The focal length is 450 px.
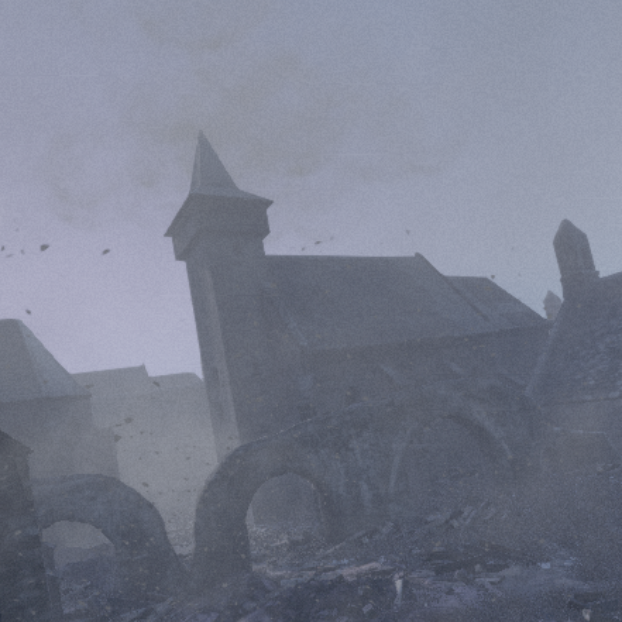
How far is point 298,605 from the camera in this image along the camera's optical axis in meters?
9.58

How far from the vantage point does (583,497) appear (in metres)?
15.1

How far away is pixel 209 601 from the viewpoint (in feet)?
35.8

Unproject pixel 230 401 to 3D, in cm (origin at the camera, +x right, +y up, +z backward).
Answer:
(-368, -418, -2012)

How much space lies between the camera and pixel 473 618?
331 inches

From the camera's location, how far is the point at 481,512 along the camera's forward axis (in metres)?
14.6

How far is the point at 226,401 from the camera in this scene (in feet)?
67.4

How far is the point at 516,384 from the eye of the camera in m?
24.9

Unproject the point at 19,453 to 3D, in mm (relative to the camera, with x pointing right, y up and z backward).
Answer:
(-4062, -1989, -5946)

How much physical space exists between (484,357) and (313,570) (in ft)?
55.5

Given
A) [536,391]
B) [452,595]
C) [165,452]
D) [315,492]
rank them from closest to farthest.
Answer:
1. [452,595]
2. [315,492]
3. [536,391]
4. [165,452]

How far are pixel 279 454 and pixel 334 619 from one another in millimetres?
5494

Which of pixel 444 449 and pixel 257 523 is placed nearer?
pixel 257 523

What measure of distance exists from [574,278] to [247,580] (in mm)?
25580

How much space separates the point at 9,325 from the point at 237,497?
721 inches

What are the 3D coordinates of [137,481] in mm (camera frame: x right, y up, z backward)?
(-14075, -13890, -34764)

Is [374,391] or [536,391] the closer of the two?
[374,391]

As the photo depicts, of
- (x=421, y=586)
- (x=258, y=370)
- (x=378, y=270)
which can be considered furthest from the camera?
(x=378, y=270)

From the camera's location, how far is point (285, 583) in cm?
1106

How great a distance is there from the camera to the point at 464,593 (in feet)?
31.3

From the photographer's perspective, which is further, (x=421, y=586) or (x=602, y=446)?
(x=602, y=446)

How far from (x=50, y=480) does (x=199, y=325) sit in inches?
459

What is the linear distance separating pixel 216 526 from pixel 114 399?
32981mm
